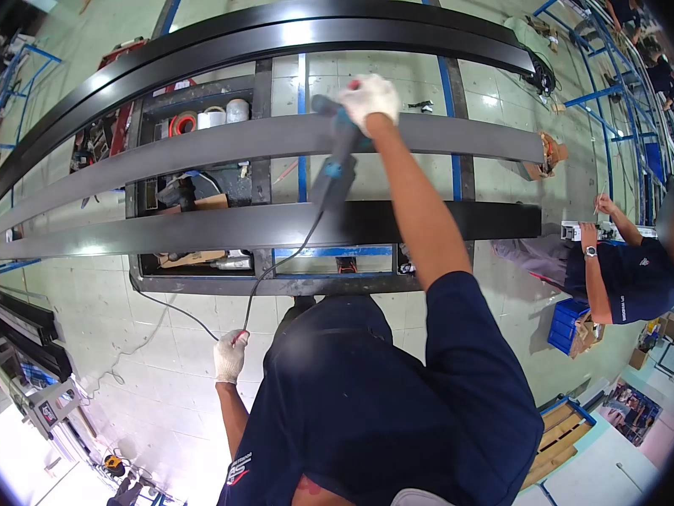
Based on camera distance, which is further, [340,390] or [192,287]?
[192,287]

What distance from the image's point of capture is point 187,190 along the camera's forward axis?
0.70m

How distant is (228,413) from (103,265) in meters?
1.74

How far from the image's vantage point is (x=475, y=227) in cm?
60.8

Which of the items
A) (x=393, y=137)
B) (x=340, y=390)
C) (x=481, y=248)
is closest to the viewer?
(x=340, y=390)

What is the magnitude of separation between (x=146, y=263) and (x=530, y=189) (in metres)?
2.23

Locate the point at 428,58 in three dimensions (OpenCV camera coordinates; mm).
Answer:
(605, -1246, 1254)

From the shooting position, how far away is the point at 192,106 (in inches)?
24.40

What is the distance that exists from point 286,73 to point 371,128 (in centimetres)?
125.6

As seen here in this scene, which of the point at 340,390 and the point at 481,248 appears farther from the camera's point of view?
the point at 481,248

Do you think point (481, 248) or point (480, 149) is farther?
point (481, 248)

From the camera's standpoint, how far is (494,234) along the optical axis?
0.62m

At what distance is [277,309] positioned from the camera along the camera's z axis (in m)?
1.49

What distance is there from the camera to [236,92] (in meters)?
0.61

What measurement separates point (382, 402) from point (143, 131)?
959mm

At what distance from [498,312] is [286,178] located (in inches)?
66.15

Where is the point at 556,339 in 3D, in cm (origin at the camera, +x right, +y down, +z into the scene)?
(192.9, 76.6, 157.0)

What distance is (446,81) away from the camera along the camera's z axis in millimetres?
631

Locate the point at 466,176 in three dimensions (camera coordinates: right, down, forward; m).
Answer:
(0.379, -0.219, 0.668)

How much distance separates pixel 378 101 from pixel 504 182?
150.0cm

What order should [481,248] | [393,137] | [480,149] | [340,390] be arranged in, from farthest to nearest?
[481,248], [480,149], [393,137], [340,390]

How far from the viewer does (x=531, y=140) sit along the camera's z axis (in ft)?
1.99

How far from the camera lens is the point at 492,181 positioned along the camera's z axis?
1.44m
